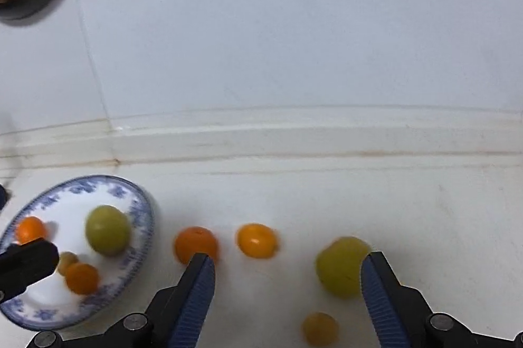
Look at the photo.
- If the image were flipped top to bottom before planning, on which side, left or right, would the green fruit @ (107,230) appear?
- left
- If sunlight bounced off a mirror at the mandarin @ (257,240) and landed on the green fruit @ (107,230), which way in the frame would the reflected light travel, right or left?
- left
